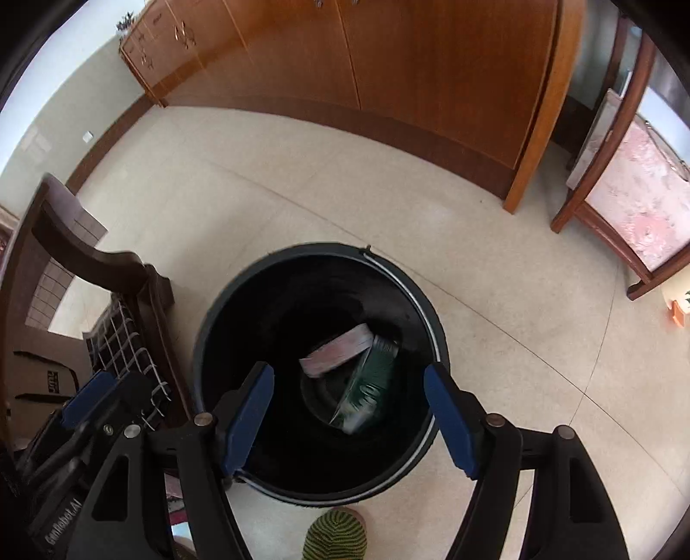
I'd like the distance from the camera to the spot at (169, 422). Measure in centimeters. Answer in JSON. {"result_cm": 37.1}
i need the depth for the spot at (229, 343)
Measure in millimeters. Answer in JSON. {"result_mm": 276}
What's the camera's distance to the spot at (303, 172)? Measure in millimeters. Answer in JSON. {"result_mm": 627}
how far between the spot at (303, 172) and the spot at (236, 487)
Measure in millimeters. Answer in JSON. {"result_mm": 757}
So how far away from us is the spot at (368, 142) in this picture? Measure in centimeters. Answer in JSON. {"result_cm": 62.4}
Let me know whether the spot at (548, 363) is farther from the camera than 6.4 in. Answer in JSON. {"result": true}
